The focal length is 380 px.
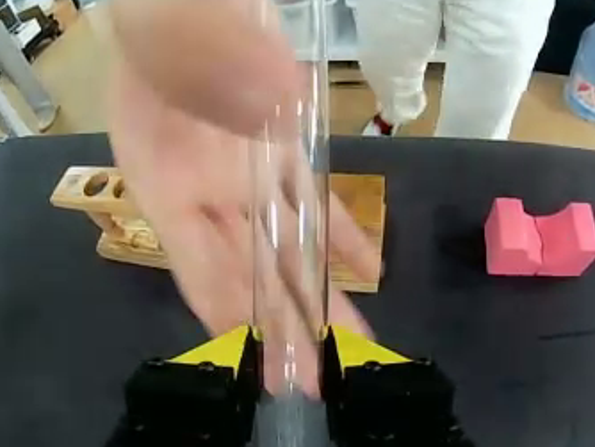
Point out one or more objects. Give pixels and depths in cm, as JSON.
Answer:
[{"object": "test tube", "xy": [291, 438], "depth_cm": 9.6}]

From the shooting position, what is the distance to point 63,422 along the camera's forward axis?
0.745 feet

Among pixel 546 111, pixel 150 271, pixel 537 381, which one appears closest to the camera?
pixel 537 381

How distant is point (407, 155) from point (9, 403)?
0.428 meters

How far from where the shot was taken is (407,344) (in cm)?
23.2

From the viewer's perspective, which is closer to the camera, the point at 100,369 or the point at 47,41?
the point at 100,369

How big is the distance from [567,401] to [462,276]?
0.123 metres

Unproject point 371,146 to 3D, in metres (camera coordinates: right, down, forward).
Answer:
(0.066, -0.068, 0.330)

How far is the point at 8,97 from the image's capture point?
233.0cm

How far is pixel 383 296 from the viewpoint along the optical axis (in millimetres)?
253

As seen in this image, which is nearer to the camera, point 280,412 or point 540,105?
point 280,412

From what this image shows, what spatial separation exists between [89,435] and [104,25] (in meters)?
3.368

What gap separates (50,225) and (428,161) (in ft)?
1.261

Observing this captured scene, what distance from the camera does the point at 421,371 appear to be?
0.081 meters

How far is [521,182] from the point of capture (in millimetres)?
283

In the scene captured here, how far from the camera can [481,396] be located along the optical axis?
20.2cm

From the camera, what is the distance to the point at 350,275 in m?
0.249

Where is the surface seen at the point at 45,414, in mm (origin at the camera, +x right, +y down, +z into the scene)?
(-208, 164, 232)
